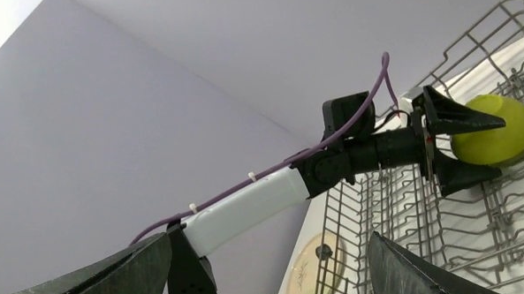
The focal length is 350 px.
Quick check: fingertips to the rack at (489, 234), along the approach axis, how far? 17.9 centimeters
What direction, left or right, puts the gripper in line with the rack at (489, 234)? right
